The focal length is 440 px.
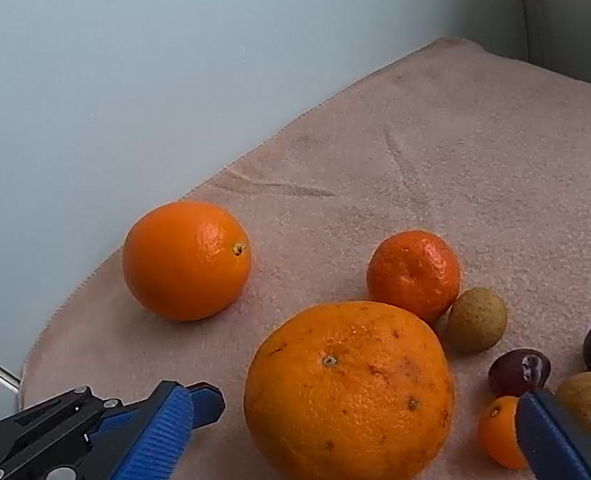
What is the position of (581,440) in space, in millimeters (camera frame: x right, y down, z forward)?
(60, 43, 71)

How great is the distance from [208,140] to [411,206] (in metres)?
0.154

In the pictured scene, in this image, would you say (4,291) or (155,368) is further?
(4,291)

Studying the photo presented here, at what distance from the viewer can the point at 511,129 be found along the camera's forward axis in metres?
0.251

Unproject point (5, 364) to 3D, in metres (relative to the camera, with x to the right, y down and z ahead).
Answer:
(-0.236, 0.093, 0.283)

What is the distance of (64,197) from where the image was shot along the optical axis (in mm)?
264

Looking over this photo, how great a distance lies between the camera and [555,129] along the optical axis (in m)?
0.236

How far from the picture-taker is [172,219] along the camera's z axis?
0.724 feet

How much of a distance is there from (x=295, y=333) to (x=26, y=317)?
24.8 cm

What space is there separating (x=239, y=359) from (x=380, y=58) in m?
0.273

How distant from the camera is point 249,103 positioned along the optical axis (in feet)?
1.012

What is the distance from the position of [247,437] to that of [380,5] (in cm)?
32.7

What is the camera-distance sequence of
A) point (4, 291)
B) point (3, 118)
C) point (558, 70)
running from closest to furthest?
point (3, 118) < point (4, 291) < point (558, 70)

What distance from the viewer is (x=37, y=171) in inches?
9.65

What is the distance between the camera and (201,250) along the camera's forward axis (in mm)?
212

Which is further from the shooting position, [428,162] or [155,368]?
[428,162]

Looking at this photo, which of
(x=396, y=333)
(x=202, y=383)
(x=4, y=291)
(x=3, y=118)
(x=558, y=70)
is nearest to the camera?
(x=396, y=333)

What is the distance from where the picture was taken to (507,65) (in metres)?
0.303

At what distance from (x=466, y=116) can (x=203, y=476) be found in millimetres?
270

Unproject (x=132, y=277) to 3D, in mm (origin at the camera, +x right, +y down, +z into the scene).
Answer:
(-89, 19, 226)

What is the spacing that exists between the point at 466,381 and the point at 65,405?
0.568ft

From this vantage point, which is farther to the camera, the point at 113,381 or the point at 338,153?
the point at 338,153

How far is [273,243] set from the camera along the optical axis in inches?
10.20
